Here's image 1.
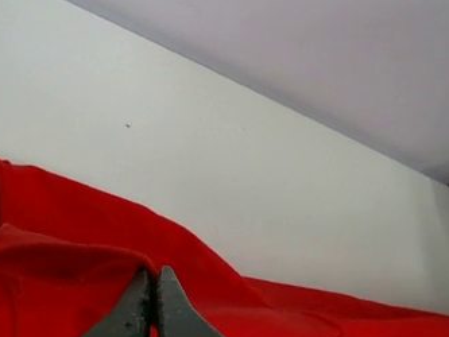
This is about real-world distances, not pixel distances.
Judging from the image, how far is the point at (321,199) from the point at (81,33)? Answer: The vector from the point at (321,199) to the point at (81,33) has a length of 11.7 in.
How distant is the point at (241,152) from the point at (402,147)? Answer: The real-world distance between the point at (402,147) and the point at (241,152) is approximately 10.4 in.
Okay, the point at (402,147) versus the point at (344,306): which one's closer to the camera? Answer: Of the two, the point at (402,147) and the point at (344,306), the one nearest the camera is the point at (344,306).
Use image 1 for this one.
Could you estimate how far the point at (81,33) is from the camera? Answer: The point at (81,33) appears at a camera distance of 18.7 in.
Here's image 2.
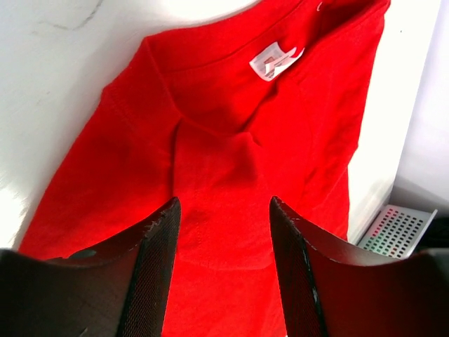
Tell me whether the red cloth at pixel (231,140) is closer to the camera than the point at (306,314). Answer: no
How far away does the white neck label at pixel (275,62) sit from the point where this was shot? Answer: Measured from the camera, the white neck label at pixel (275,62) is 6.3 in away.
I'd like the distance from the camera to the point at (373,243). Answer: In camera coordinates, the point at (373,243) has a depth of 26.5 in.
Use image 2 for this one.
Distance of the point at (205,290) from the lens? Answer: The point at (205,290) is at a depth of 9.6 in.
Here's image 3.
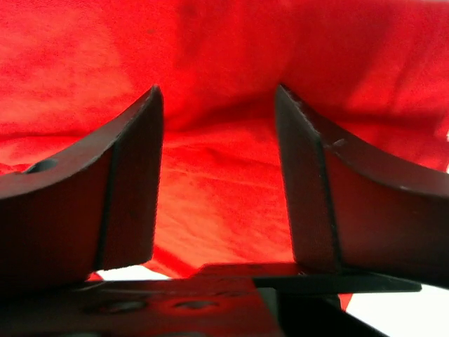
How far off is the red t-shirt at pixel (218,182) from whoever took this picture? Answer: The z-distance from the camera to the red t-shirt at pixel (218,182) is 6.4 in.
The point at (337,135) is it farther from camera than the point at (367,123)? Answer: no
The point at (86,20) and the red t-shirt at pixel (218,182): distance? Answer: The point at (86,20) and the red t-shirt at pixel (218,182) are 4.4 in apart.
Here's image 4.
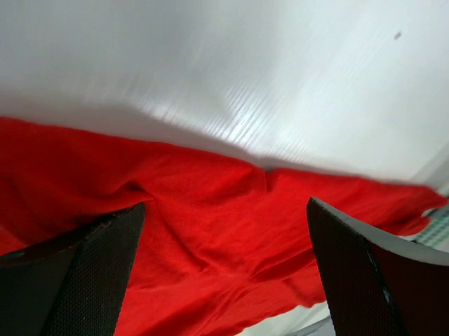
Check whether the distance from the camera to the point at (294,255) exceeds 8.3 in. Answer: yes
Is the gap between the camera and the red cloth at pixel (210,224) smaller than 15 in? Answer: yes
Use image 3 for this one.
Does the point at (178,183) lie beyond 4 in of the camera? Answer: yes
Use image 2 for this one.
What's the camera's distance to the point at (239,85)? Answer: As far as I can tell, the point at (239,85) is 6.4 in from the camera.
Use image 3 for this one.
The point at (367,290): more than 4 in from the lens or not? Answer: no
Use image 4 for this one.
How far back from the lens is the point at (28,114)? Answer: From the lens, the point at (28,114) is about 3.8 in away.
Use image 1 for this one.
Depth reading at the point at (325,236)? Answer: As far as I can tell, the point at (325,236) is 21.9 in from the camera.
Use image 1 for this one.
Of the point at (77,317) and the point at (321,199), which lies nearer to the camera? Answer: In the comparison between the point at (77,317) and the point at (321,199), the closer to the camera is the point at (77,317).
